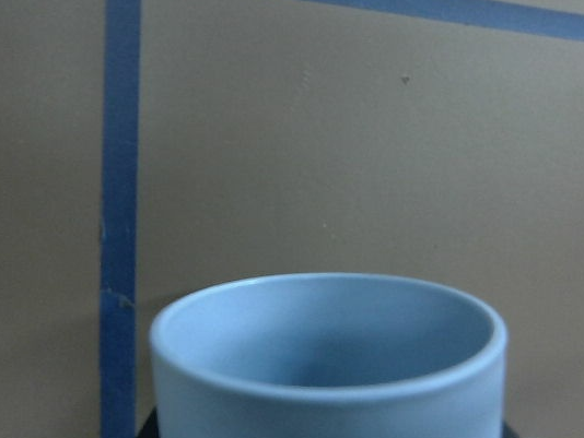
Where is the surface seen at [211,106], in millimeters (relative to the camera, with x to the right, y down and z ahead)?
(-24, -34, 153)

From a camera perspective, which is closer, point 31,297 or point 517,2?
point 31,297

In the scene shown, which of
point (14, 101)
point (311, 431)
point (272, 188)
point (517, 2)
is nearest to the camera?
point (311, 431)

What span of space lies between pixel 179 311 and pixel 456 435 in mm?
76

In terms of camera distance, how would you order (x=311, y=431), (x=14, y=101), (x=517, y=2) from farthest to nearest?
(x=517, y=2) → (x=14, y=101) → (x=311, y=431)

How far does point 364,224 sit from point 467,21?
0.081 metres

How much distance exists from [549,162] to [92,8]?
0.548ft

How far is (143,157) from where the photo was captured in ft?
0.484

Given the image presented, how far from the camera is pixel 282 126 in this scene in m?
0.161

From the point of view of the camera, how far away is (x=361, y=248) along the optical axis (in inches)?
6.74

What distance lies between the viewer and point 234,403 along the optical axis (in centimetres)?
8.8

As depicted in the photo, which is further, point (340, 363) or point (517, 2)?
point (517, 2)

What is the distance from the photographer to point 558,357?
0.200 metres

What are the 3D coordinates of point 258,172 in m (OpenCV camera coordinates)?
(-0.010, -0.015, 0.159)

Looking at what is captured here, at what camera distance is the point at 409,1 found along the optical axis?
0.568ft

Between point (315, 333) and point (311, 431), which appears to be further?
point (315, 333)

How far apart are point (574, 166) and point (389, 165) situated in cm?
8.0

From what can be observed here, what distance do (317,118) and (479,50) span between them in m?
0.067

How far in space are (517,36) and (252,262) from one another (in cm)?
12.8

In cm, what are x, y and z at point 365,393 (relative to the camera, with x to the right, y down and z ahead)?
(1.3, 3.1, 9.0)

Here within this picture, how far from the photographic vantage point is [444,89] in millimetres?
179

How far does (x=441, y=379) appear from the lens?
0.334 ft

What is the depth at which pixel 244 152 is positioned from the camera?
0.157m
